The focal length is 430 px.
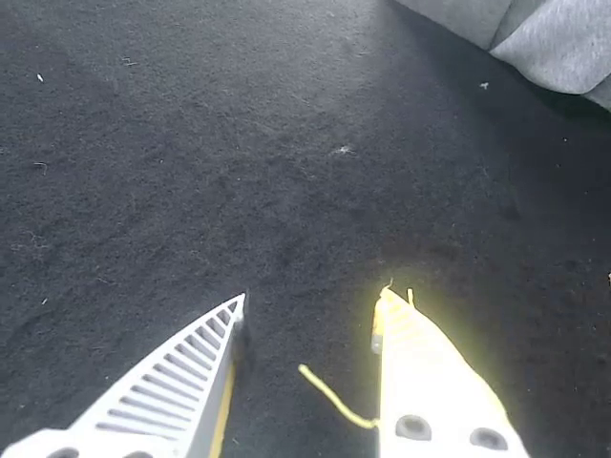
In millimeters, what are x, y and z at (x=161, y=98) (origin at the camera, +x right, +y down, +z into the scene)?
(-87, -81, 282)

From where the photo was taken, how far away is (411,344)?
107 millimetres

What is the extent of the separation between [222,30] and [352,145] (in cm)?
14.6

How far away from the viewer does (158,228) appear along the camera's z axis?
0.738 feet

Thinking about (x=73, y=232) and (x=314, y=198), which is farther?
(x=314, y=198)

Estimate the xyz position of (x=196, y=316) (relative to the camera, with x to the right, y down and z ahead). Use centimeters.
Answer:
(-4.6, 4.3, 20.1)

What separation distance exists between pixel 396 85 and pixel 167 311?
24.7 centimetres

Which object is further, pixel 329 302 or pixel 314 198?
pixel 314 198

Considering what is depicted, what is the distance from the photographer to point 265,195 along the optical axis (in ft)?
0.82

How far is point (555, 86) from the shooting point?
34.9cm

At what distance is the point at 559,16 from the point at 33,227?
369 mm

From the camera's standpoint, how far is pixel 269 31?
1.152 ft

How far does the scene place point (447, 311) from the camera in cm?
22.7

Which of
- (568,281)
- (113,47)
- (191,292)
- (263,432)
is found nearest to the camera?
(263,432)

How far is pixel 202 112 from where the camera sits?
0.28 meters

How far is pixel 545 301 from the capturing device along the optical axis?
0.24m

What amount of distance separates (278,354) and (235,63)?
0.711 ft

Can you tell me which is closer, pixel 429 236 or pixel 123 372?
pixel 123 372

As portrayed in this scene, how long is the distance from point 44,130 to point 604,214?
1.184 feet

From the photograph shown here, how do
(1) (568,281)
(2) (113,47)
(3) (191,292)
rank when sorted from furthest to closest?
(2) (113,47)
(1) (568,281)
(3) (191,292)

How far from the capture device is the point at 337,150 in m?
0.28

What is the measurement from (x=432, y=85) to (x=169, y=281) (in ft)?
0.86

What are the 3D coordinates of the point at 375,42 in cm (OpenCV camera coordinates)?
(6.8, -15.4, 37.2)
